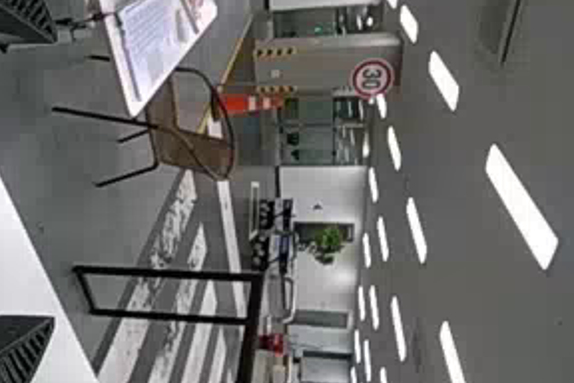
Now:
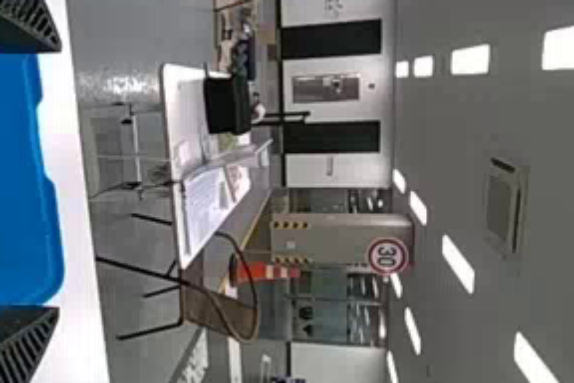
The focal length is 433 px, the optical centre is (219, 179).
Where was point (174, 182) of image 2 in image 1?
[105, 14]
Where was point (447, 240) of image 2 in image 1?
[435, 56]
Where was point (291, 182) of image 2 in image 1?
[275, 4]
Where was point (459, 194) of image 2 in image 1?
[453, 5]
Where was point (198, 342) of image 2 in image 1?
[184, 178]
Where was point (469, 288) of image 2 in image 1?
[452, 105]
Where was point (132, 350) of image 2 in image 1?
[117, 191]
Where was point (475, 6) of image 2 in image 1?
out of view
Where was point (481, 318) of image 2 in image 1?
[460, 133]
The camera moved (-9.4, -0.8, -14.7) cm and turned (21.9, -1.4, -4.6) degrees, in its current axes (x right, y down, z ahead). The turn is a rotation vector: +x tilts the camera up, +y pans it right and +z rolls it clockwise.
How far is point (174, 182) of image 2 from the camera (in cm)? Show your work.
Same point in image 1: (105, 14)
Lens distortion: small
With the camera's turn undone = (105, 14) rotated by (-21.9, 1.4, 4.6) degrees = (130, 180)
Disparity in x = 130 - 174 = -44 px
Pixels from centre = 130 - 219 = -89 px
Depth = (focal length · move right - pixels from centre · move ahead) / disparity = (433 · (-9.4) - (-89) · (-14.7)) / (-44) = (-4070.2 - 1308.3) / (-44) = -5378.5 / (-44) = 122.2 cm
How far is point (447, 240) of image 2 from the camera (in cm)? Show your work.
Same point in image 1: (435, 56)
Lens distortion: small
With the camera's turn undone = (435, 56) rotated by (-21.9, 1.4, 4.6) degrees = (445, 242)
Disparity in x = 445 - 447 = -2 px, too small to triangulate
Depth ≈ 569.9 cm
